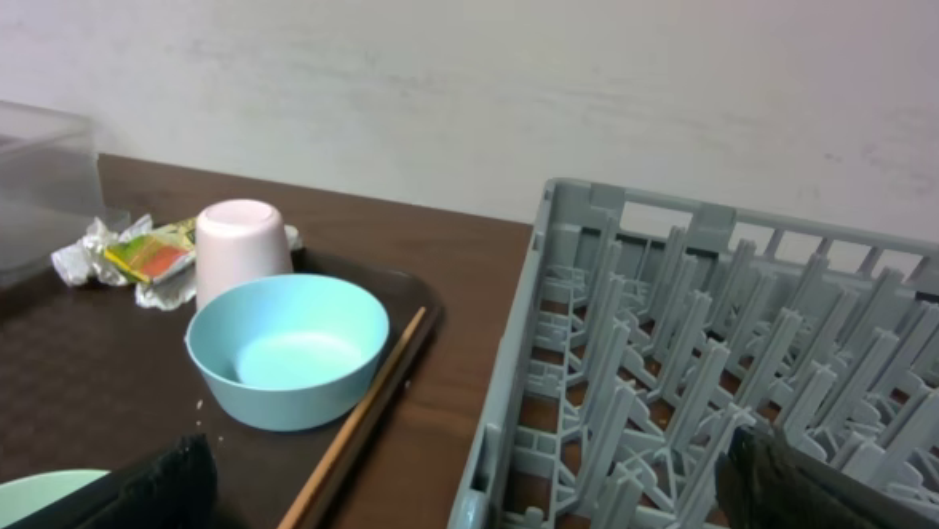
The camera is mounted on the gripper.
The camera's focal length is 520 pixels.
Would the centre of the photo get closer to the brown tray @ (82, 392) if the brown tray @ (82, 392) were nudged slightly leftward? No
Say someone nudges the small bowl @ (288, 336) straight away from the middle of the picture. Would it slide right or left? Left
